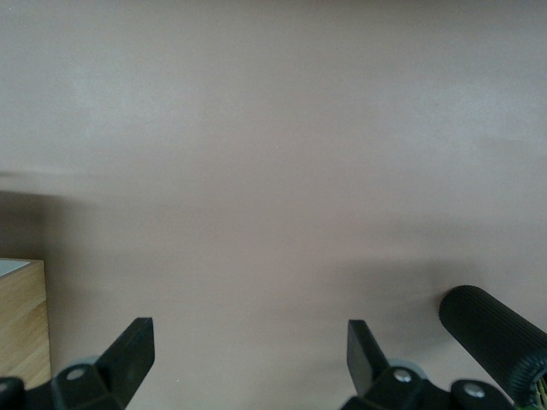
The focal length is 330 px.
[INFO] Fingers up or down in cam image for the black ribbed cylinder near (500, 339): Down.
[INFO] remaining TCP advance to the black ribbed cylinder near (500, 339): 0.258 meters.
